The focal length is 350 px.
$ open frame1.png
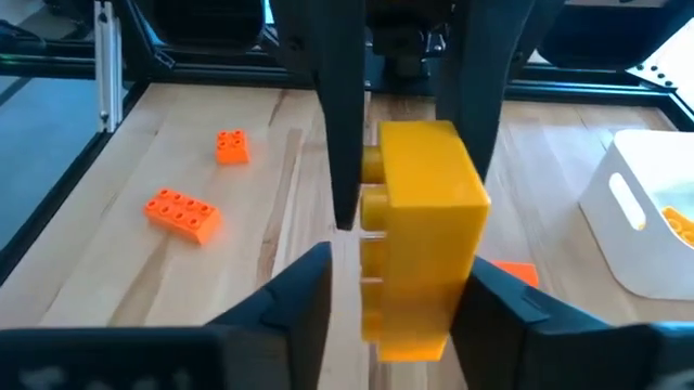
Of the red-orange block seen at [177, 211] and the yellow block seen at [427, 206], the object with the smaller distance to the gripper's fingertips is the yellow block.
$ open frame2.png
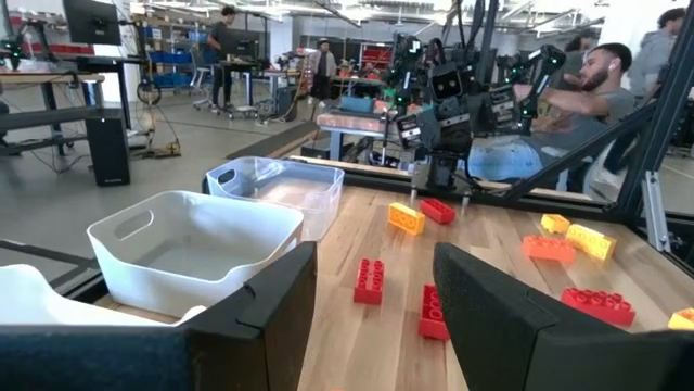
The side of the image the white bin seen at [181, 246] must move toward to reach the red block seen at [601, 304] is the right.
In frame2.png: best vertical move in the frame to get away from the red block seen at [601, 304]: up
